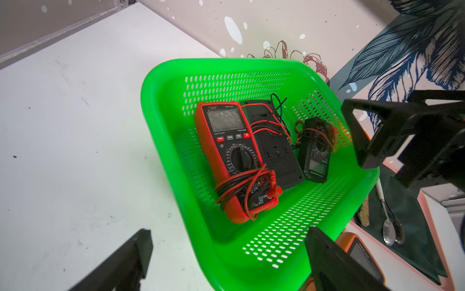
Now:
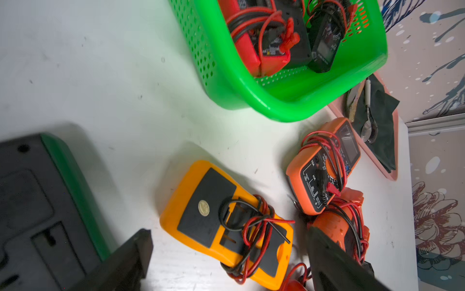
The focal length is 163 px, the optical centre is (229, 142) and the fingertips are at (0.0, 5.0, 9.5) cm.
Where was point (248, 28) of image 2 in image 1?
[236, 192]
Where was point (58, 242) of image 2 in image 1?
out of view
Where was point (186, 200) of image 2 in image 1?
out of view
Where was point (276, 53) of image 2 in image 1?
[264, 201]
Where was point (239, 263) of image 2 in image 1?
out of view
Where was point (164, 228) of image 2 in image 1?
out of view
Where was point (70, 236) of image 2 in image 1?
out of view
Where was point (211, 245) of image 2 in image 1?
out of view
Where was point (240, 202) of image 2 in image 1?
out of view
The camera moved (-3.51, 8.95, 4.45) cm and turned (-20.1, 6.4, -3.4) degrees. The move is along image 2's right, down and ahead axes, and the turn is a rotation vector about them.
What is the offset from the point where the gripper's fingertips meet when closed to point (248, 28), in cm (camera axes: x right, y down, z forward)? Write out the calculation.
In image 1: (236, 192)
Lens distortion: small, but non-square pixels can throw off triangulation
Depth by eye: about 16.0 cm
Right of the camera: about 1.9 cm
Down from the camera: about -10.4 cm
Offset = (right, down, depth) - fingertips = (1.9, -10.4, 16.0) - (0.0, 5.0, 9.5) = (1.9, -15.4, 6.5) cm
Would closing now pinch that exact spot? no
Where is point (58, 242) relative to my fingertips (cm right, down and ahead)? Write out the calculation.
In image 1: out of view, so can't triangulate
Depth by eye: about 9.8 cm
Right of the camera: about -10.3 cm
Down from the camera: about 5.6 cm
Offset = (right, down, depth) - fingertips = (-10.3, 5.6, 9.8) - (0.0, 5.0, 9.5) = (-10.3, 0.6, 0.3) cm
Would closing now pinch that exact spot? no
